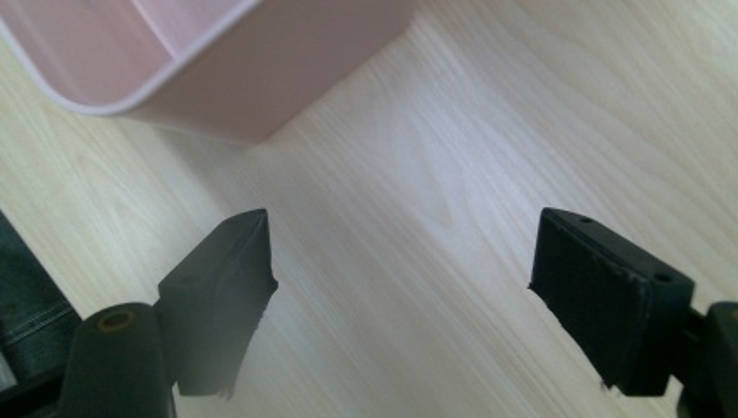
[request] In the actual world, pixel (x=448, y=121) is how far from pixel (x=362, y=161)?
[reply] 59 mm
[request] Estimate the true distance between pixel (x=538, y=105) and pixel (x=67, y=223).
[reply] 324 mm
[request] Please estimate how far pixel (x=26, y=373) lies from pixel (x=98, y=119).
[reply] 235 mm
